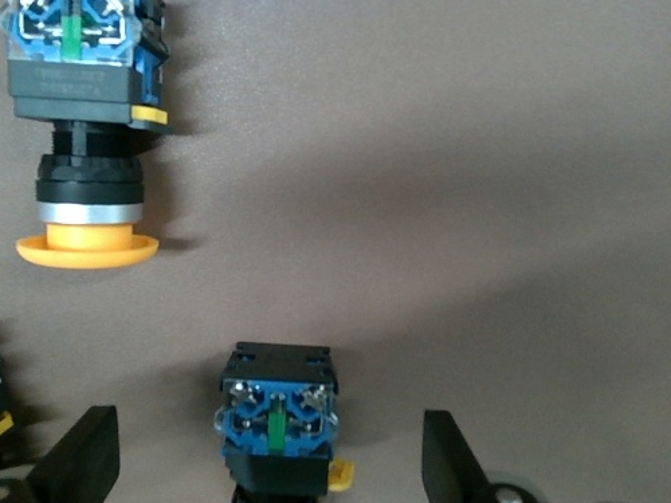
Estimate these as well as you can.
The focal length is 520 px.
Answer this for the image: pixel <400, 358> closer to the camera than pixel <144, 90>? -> no
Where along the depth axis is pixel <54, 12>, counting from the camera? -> approximately 12.7 centimeters
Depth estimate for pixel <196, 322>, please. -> approximately 17.6 centimeters
